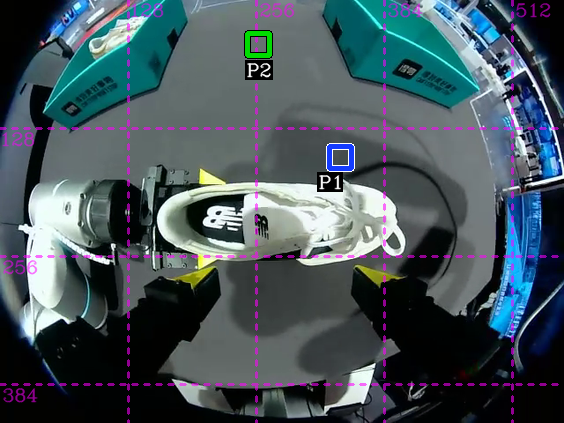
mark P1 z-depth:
283 mm
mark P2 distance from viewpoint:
290 mm
